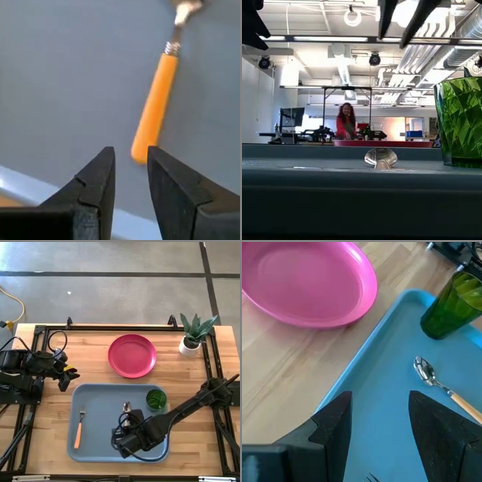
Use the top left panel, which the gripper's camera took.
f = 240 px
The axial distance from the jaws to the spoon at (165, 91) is 10.3 centimetres.
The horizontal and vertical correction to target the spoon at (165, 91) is 3.6 centimetres to the right and 0.1 centimetres up.
